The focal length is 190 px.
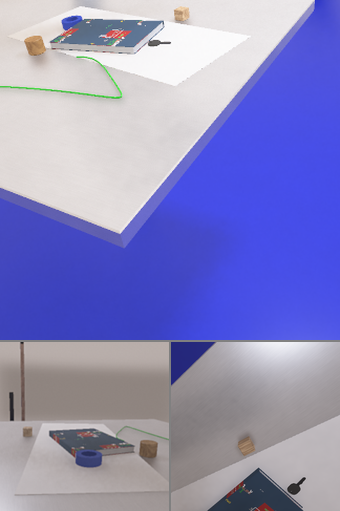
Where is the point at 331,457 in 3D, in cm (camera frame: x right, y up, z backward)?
(15.8, -6.5, -40.7)

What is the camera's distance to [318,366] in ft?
1.16

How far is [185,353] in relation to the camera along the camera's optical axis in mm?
1117

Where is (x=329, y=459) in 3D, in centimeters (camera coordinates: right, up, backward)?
(15.5, -7.0, -40.9)

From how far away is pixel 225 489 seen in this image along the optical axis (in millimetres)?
424

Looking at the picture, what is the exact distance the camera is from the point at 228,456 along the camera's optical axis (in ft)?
1.31

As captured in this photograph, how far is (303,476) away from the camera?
0.42 metres

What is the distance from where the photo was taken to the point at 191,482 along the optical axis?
0.42 meters

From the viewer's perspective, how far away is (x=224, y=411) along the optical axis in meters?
0.37

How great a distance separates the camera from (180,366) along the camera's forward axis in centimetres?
113.6

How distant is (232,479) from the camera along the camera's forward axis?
1.365 feet
